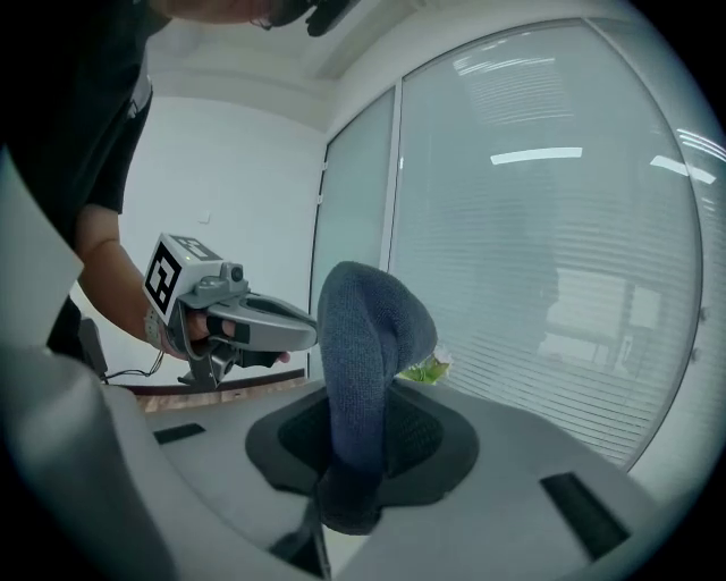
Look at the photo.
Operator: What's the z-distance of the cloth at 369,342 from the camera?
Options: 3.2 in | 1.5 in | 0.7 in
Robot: 3.2 in
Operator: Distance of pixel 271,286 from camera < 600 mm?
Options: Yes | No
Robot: No
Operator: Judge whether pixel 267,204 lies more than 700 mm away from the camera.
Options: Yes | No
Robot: Yes
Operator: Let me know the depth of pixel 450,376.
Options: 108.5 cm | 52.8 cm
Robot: 52.8 cm
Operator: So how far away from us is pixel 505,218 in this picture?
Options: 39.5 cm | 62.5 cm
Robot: 39.5 cm
